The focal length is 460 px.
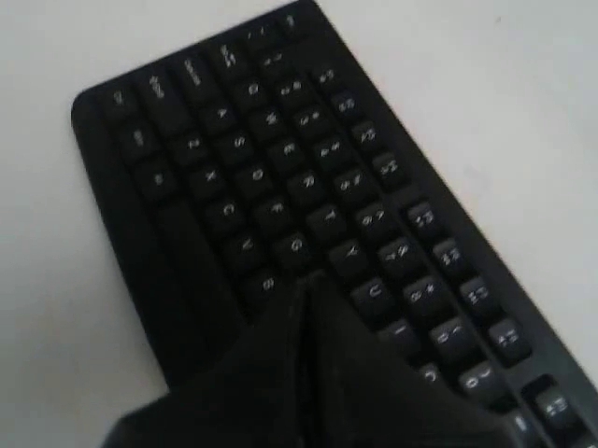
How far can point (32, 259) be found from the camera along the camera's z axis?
0.696 ft

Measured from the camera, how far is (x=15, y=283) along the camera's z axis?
20.8 centimetres

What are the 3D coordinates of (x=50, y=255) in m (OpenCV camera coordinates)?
(-0.113, 0.023, 0.213)

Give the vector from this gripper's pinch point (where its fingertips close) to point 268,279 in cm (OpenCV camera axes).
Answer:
(-1.4, -0.3, 7.2)

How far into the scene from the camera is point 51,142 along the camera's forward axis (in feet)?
0.763

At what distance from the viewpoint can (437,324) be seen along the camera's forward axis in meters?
0.184

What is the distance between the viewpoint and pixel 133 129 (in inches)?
8.59

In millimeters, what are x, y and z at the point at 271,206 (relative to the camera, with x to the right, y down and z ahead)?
(-12, 1, 203)

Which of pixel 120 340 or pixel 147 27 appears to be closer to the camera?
pixel 120 340

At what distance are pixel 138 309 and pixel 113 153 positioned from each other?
2.91 inches

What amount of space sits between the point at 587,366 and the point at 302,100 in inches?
6.83

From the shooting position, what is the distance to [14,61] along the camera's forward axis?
249 mm

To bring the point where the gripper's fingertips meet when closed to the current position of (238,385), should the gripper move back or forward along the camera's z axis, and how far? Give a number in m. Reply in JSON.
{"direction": "back", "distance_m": 0.053}

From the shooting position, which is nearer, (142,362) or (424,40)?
(142,362)

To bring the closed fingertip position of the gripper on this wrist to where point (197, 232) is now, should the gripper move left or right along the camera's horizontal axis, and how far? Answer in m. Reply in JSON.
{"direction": "left", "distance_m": 0.045}

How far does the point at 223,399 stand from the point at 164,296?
140 mm

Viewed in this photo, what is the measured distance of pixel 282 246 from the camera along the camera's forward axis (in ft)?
0.644

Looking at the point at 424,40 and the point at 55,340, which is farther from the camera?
the point at 424,40

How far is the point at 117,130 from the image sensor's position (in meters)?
0.219

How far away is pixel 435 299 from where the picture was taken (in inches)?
7.37

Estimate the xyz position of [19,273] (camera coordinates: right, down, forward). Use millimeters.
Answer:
(-126, 31, 210)

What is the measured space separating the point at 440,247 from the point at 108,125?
0.162 meters

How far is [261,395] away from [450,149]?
7.97 inches

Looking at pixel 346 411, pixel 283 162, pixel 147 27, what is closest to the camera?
pixel 346 411

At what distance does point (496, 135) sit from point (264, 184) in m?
0.127

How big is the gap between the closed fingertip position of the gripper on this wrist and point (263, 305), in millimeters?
71

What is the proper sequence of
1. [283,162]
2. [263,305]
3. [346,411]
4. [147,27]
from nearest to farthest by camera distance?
[346,411], [263,305], [283,162], [147,27]
